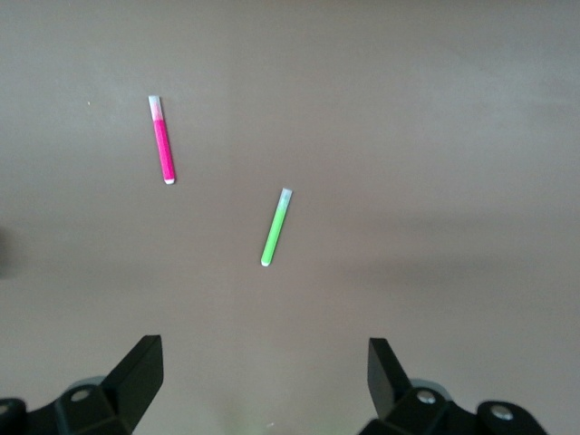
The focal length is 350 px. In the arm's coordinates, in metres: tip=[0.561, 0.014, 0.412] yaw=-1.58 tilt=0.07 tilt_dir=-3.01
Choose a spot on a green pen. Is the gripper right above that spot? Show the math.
Green pen: pixel (285, 197)
Going straight down, the gripper lands at: (280, 209)
Offset right in the image: about 0.008 m
Offset up in the image: about 0.020 m
Image right, in the arm's axes = (cos(yaw), sin(yaw)) = (cos(-1.58), sin(-1.58)) = (-0.009, -1.000)
Image up, in the arm's axes = (-sin(yaw), cos(yaw)) = (1.000, -0.009)
Move = offset right * image right + offset up * image up = 0.008 * (-0.009, -1.000) + 0.020 * (1.000, -0.009) = (0.020, -0.008) m
New position = tip + move = (0.561, 0.014) + (0.020, -0.008) = (0.581, 0.006) m
Distance to move = sqrt(0.020^2 + (-0.008)^2) = 0.022 m
Lined up (within 0.02 m)? 0.022 >= 0.02, so no
